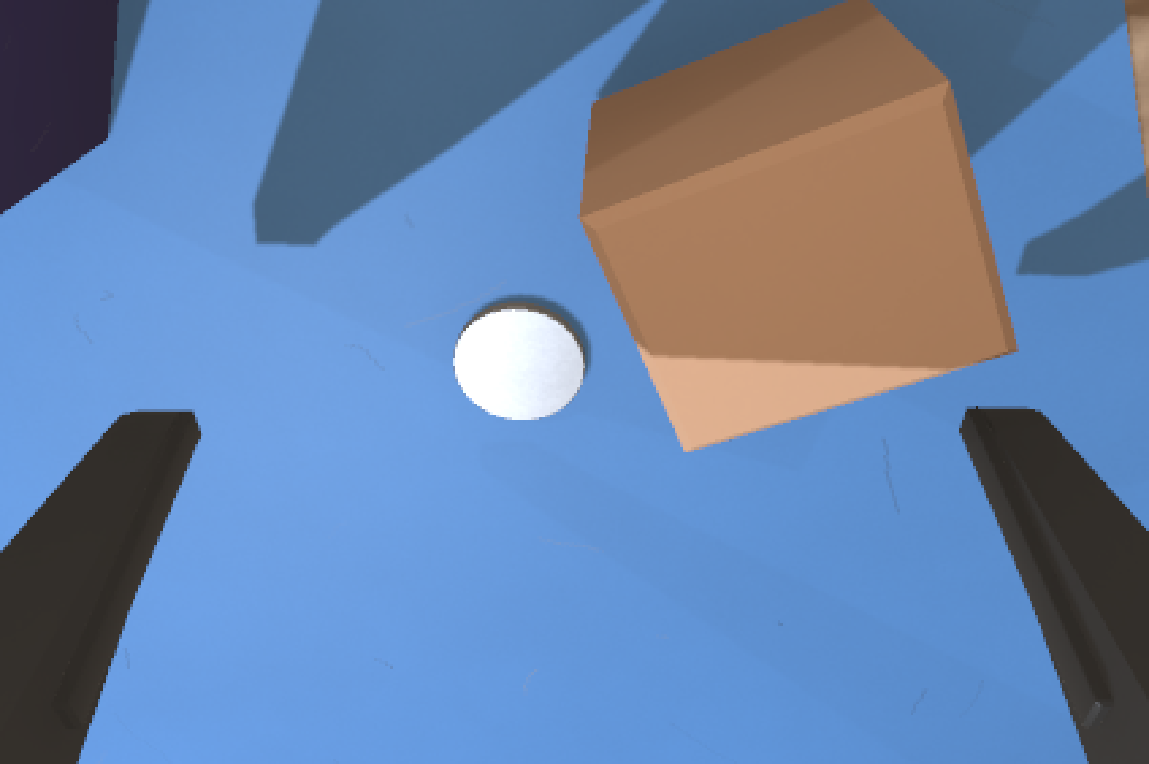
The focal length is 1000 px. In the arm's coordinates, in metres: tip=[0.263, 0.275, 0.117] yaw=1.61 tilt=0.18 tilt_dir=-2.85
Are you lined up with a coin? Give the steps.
Coin: at (518, 361)
Where the gripper would land: (586, 328)
Gap right in the image ≈ -0.010 m
Gap up in the image ≈ -0.005 m
Image right, in the arm's axes = (cos(yaw), sin(yaw)) = (cos(1.61), sin(1.61)) = (-0.039, 0.999)
Image up, in the arm's axes = (-sin(yaw), cos(yaw)) = (-0.999, -0.039)
Move = gap right * image right + gap up * image up = -0.010 * (-0.039, 0.999) + (-0.005) * (-0.999, -0.039) = (0.005, -0.010) m
Target = tip + move = (0.263, 0.275) + (0.005, -0.010) = (0.268, 0.265) m
Length of the move = sqrt(0.005^2 + (-0.010)^2) = 0.011 m
Lined up (within 0.02 m)? 0.011 < 0.02, so yes
